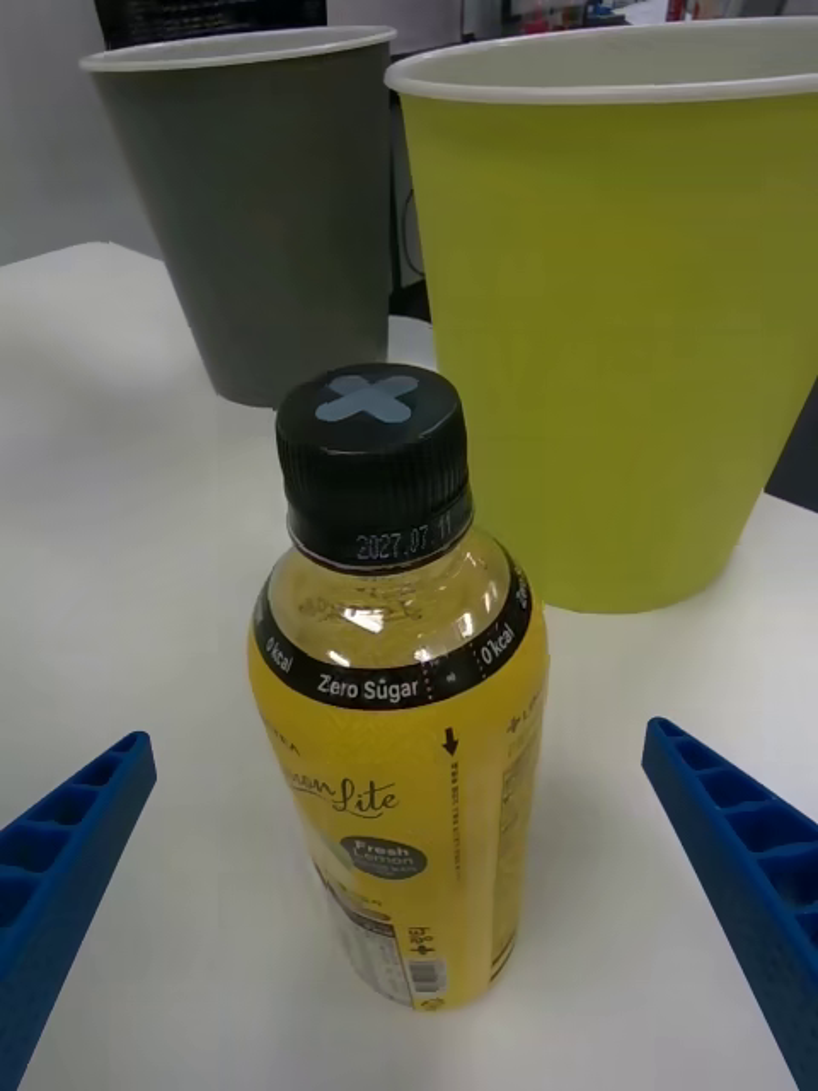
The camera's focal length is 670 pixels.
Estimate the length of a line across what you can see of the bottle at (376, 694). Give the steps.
Actual span ≈ 5.6 cm
Opposite edges: (267, 734), (543, 635)
Apparent span = √((543 − 267)² + (734 − 635)²) = 293 px
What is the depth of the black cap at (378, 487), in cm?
10.6
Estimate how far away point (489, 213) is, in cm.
22.7
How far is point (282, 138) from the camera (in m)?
0.396
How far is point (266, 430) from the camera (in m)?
0.510
